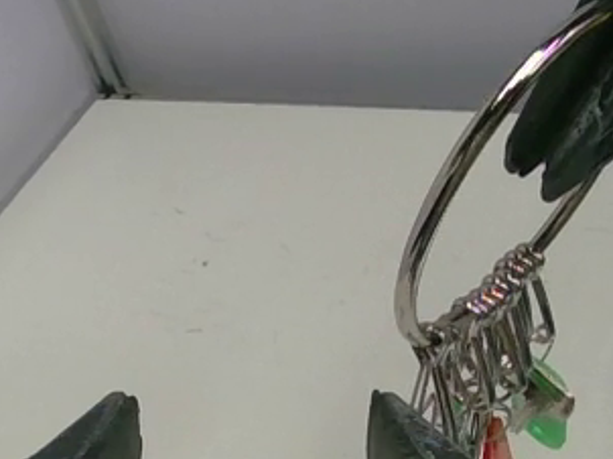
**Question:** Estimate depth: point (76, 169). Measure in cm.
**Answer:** 82.6 centimeters.

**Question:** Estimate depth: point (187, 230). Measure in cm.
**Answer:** 71.5 centimeters.

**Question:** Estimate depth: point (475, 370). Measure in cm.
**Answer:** 20.3 centimeters.

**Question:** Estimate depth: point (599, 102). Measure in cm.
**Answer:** 17.0 centimeters.

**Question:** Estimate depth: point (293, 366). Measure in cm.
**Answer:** 57.8 centimeters.

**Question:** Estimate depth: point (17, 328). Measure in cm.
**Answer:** 67.0 centimeters.

